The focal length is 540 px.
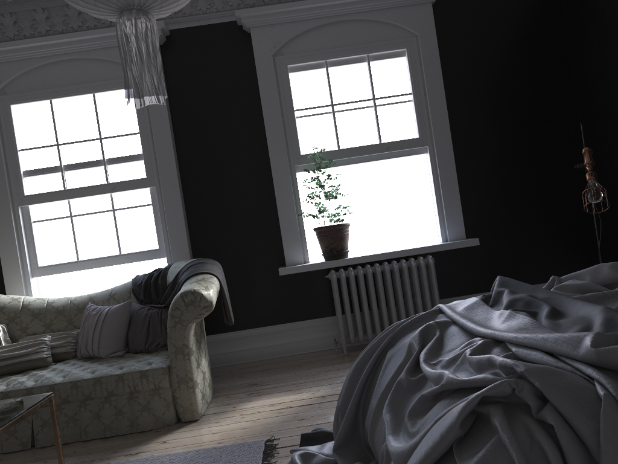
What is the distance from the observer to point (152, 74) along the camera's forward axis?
87.1 inches

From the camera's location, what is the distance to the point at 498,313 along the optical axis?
2435 millimetres

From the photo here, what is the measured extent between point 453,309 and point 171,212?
133 inches

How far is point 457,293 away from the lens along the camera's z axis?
5.56 meters

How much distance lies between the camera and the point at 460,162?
18.2 feet

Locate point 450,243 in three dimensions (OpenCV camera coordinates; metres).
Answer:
(1.39, 0.01, 5.25)

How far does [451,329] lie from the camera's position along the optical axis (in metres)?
2.50

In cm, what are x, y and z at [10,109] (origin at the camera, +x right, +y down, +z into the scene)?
(-295, -132, 530)

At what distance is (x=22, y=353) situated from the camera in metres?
4.28

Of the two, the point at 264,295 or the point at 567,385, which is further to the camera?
the point at 264,295

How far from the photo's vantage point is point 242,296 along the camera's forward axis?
5492 millimetres

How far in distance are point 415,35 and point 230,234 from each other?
275 centimetres

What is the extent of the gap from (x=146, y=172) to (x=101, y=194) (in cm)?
49

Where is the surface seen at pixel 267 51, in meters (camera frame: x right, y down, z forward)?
(-0.42, -1.91, 5.33)

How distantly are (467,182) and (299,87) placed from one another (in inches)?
78.1

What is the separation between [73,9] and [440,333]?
4.96 m

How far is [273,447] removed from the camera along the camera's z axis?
10.3ft

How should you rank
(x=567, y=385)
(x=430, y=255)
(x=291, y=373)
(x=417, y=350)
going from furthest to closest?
(x=430, y=255) → (x=291, y=373) → (x=417, y=350) → (x=567, y=385)

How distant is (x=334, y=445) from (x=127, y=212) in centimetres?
362

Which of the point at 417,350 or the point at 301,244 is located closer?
the point at 417,350

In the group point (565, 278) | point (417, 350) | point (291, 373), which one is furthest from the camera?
point (291, 373)

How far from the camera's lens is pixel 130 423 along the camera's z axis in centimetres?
379

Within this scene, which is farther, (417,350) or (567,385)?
(417,350)
